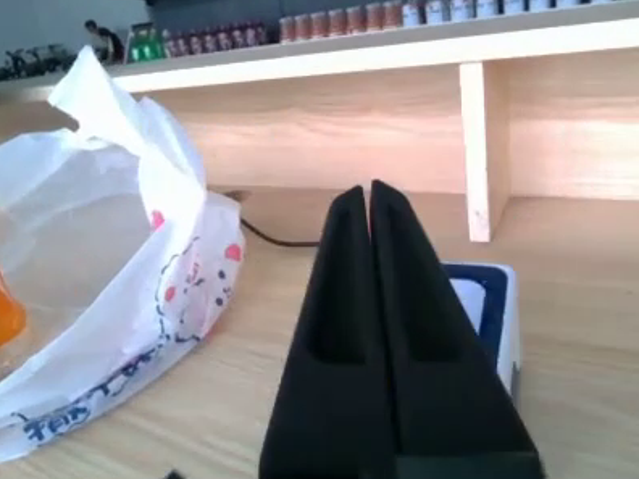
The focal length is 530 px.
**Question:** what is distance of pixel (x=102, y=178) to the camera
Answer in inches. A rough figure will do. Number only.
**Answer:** 20

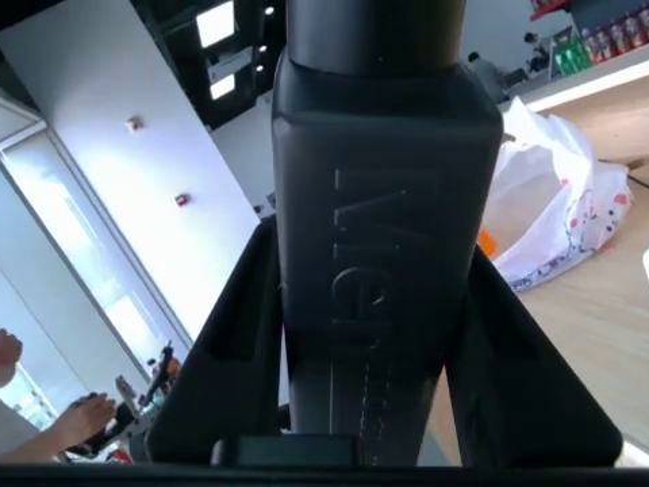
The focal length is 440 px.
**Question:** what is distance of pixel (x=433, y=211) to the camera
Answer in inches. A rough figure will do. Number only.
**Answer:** 3

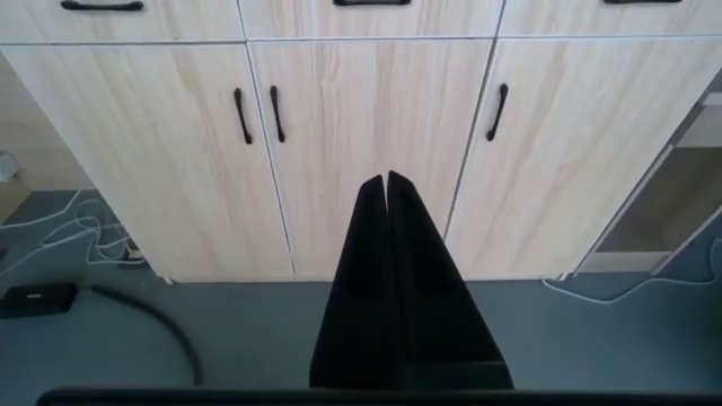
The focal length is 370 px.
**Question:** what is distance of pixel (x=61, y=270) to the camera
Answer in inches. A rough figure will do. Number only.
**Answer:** 51

